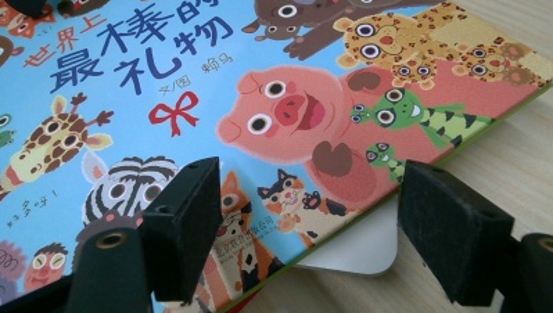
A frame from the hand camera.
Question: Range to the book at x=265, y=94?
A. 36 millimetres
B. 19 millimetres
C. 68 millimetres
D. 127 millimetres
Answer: D.

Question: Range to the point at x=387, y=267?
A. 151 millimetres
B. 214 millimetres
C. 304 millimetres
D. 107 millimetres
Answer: D.

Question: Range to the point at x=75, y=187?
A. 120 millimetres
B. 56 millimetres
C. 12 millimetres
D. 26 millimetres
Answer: A.

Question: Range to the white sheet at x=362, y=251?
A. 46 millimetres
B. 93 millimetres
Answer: B.

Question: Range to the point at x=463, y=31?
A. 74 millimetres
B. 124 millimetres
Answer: B.

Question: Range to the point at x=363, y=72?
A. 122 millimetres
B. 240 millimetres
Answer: A.

